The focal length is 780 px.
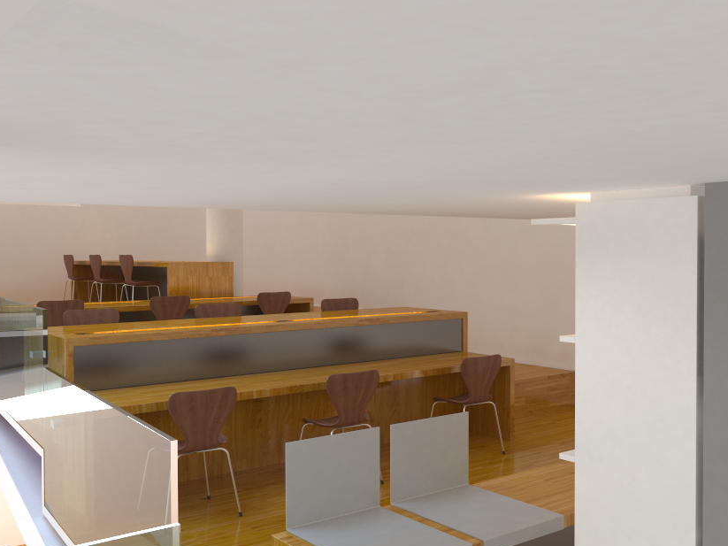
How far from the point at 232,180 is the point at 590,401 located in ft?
3.71

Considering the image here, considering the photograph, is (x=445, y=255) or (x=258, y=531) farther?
(x=445, y=255)

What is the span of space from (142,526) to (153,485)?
0.71 ft

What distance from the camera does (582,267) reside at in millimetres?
2154

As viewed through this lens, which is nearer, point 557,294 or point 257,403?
point 257,403

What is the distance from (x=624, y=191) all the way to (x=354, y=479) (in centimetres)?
167

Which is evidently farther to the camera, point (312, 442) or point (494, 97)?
point (312, 442)

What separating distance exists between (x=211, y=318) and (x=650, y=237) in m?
4.13

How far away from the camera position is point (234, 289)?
9031 mm

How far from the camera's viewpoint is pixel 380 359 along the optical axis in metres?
5.75

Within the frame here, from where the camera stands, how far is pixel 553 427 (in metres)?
6.28

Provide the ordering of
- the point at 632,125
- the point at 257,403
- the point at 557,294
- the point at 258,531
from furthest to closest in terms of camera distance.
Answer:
1. the point at 557,294
2. the point at 257,403
3. the point at 258,531
4. the point at 632,125

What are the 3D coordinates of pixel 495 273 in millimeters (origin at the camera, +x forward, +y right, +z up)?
(7930, 1319, 0)

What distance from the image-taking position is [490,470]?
5.05m

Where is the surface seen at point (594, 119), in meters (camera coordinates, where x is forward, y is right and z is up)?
(0.97, 0.28, 0.19)

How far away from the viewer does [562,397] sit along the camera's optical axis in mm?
7045

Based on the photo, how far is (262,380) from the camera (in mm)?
4793

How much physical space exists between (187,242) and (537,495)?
31.1ft

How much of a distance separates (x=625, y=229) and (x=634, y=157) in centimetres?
73

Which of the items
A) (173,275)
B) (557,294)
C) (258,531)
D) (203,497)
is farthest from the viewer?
(173,275)

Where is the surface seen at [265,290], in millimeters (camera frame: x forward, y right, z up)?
(11399, -1434, -258)

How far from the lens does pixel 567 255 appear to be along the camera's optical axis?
7.25 m

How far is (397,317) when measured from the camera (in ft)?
19.1
